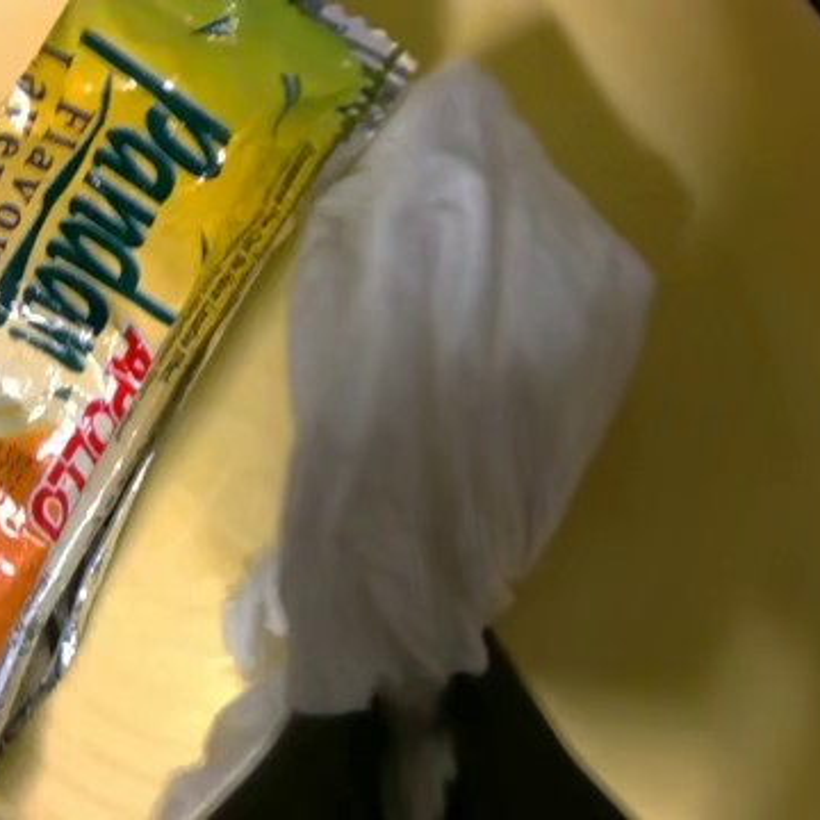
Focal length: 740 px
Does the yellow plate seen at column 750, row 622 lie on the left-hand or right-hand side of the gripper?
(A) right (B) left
A
